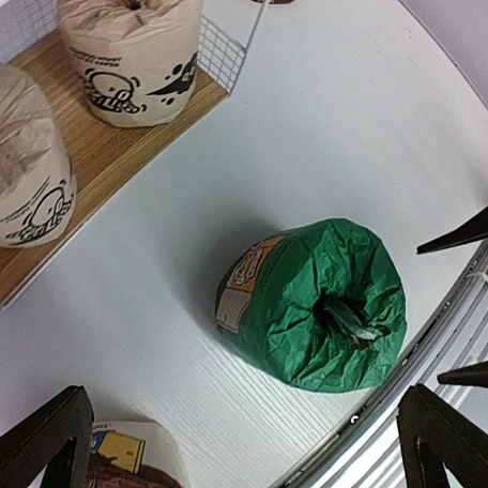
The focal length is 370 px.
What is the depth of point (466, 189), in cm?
42.6
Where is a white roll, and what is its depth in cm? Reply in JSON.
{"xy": [130, 27], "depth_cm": 19.7}
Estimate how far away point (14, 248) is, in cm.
26.5
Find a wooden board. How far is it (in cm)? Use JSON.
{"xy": [108, 153], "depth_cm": 30.3}
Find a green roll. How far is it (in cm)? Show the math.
Pixel: (310, 303)
Opposite edges: (311, 225), (311, 390)
Apparent size = 390 - 225 = 165 px
Real size ~ 10.3 cm
Depth = focal length * real size / apparent size = 370 * 10.3 / 165 = 23.1 cm
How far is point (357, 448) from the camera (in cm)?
30.9
